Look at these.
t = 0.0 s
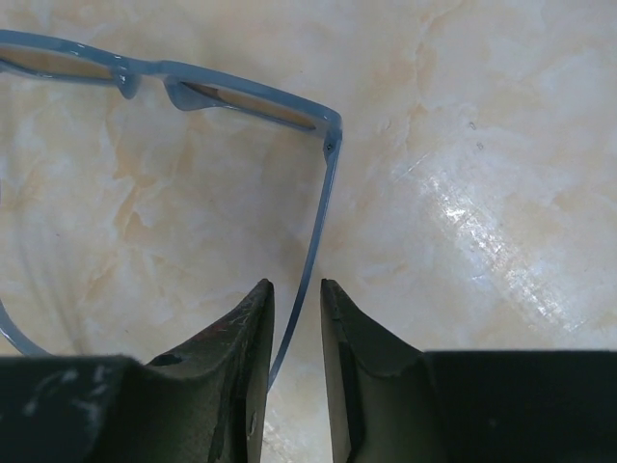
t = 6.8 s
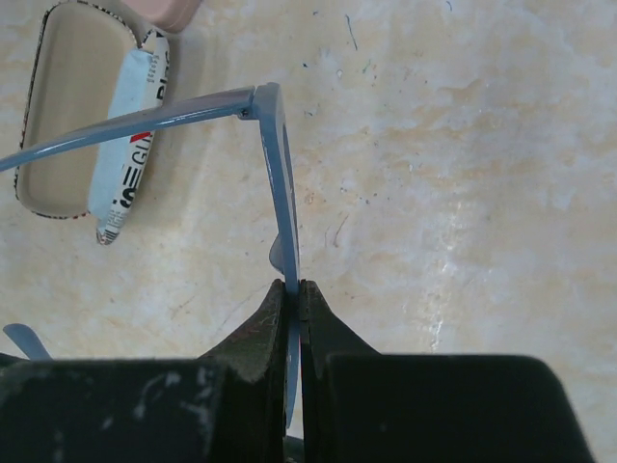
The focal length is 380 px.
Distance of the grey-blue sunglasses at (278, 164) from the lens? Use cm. 9.7 cm
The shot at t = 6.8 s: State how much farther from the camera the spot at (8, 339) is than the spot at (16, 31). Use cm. 6.3 cm
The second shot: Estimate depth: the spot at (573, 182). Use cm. 25.5 cm
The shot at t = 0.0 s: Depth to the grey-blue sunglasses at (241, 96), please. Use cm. 15.5 cm
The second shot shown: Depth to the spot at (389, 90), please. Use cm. 26.5 cm
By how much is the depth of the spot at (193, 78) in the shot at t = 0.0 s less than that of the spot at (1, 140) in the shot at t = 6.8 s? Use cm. 17.3 cm
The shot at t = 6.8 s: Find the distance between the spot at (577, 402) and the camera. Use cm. 28.2 cm
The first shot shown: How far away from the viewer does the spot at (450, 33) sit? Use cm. 14.5 cm
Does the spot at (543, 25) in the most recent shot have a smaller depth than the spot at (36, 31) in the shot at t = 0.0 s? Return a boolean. false
